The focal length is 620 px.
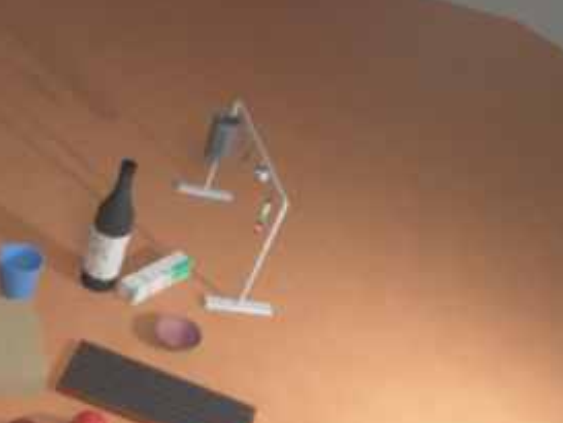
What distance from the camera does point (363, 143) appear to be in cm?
252.0

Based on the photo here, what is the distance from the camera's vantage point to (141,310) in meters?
1.280

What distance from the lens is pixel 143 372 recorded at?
1126mm

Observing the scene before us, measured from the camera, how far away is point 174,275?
137.4 cm

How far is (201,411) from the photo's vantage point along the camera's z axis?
1106 millimetres

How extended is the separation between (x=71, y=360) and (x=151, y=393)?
0.159 metres

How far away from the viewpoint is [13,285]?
1.133 metres

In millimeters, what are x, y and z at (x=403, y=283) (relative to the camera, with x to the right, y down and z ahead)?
(326, 201, 1769)

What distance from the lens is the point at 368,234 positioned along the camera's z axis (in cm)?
192.8

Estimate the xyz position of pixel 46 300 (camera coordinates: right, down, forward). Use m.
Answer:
(-0.472, 0.178, 1.196)

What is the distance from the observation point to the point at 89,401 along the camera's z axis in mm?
1030

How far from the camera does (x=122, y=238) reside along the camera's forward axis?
1.213 meters

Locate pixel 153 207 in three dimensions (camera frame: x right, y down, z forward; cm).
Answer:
(-33.6, -1.0, 161.4)
